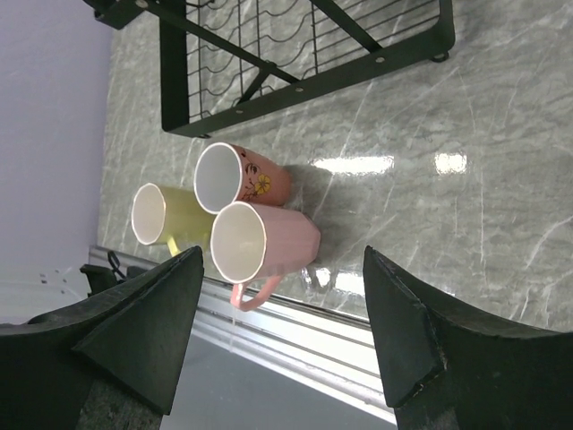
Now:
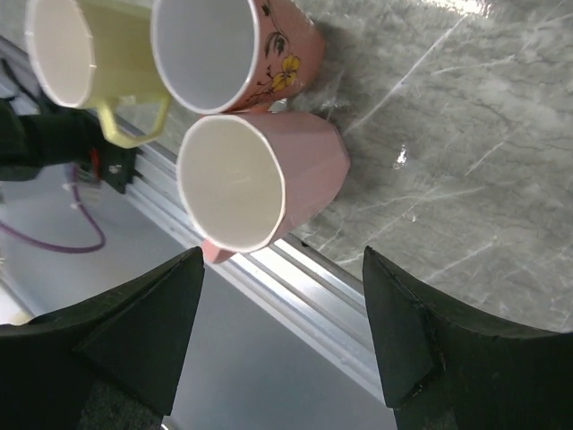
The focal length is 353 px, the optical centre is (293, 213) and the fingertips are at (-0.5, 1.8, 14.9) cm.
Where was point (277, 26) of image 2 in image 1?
[250, 160]
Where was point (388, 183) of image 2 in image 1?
[346, 236]
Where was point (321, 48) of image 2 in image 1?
[288, 177]
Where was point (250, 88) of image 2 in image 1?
[241, 190]
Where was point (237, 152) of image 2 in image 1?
[242, 228]
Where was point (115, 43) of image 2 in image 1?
[177, 201]
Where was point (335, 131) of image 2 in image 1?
[306, 217]
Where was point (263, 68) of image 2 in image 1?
[246, 179]
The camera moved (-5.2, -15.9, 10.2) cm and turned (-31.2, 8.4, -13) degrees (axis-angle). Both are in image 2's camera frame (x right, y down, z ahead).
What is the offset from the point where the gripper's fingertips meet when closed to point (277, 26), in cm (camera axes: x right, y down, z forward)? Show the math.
In image 1: (250, 160)
Lens distortion: small
With the camera's turn undone = (250, 160) rotated by (31.2, -8.4, 13) degrees = (219, -105)
Parallax in y = -105 - 26 = -131 px
Pixels from centre = -105 - 213 = -318 px
Depth = (focal length * move down - pixels from centre * move ahead) / parallax = (353 * (-15.9) - (-318) * 10.2) / (-131) = (-5612.7 - (-3243.6)) / (-131) = -2369.1 / (-131) = 18.1 cm
Right of the camera = (x - centre x) * depth / focal length = (277 - 293) * 18.1 / 353 = -0.8 cm
Down from the camera = (y - centre y) * depth / focal length = (26 - 213) * 18.1 / 353 = -9.6 cm
Offset = (right, down, depth) - fingertips = (-0.8, -9.6, 18.1) - (-0.5, 1.8, 14.9) = (-0.3, -11.4, 3.2) cm
Is that point where the fingertips would close? no
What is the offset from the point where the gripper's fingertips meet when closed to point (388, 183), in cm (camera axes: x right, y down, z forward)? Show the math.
In image 1: (346, 236)
Lens distortion: small
With the camera's turn undone = (346, 236) rotated by (31.2, -8.4, 13) degrees = (313, 39)
Parallax in y = 39 - 183 = -144 px
Pixels from centre = 39 - 213 = -174 px
Depth = (focal length * move down - pixels from centre * move ahead) / parallax = (353 * (-15.9) - (-174) * 10.2) / (-144) = (-5612.7 - (-1774.8)) / (-144) = -3837.9 / (-144) = 26.7 cm
Right of the camera = (x - centre x) * depth / focal length = (388 - 293) * 26.7 / 353 = 7.2 cm
Down from the camera = (y - centre y) * depth / focal length = (183 - 213) * 26.7 / 353 = -2.3 cm
Offset = (right, down, depth) - fingertips = (7.2, -2.3, 26.7) - (-0.5, 1.8, 14.9) = (7.7, -4.1, 11.8) cm
Is that point where the fingertips would close? no
